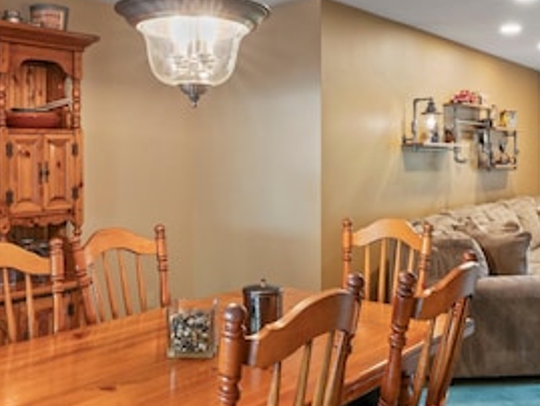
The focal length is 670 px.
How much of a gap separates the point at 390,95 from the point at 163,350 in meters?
3.67

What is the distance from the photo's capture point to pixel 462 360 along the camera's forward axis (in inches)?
161

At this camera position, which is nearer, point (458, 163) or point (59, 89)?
point (59, 89)

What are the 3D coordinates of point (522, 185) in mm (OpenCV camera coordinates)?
(2907, -184, 7809)

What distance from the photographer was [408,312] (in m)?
1.64

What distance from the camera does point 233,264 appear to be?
16.1 feet

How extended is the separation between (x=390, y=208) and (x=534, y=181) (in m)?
3.54

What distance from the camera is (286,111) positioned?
4.67 m

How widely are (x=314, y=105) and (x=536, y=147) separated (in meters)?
4.64

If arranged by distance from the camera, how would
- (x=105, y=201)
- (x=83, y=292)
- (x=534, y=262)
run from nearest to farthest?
1. (x=83, y=292)
2. (x=105, y=201)
3. (x=534, y=262)

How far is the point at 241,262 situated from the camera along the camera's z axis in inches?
192

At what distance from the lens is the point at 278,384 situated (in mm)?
1297

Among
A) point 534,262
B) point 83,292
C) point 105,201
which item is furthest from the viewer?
point 534,262

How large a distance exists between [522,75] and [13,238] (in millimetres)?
6007

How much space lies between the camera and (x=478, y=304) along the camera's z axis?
13.3 feet

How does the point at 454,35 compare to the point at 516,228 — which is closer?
the point at 516,228

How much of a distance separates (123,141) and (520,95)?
4998mm

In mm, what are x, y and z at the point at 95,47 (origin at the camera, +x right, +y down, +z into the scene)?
(-1131, -1000, 4415)

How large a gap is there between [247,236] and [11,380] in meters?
3.12

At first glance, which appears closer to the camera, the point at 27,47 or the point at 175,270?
the point at 27,47

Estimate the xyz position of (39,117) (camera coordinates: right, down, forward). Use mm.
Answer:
(-1286, -470, 3770)

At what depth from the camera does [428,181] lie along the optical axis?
591 centimetres

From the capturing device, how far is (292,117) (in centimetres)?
464
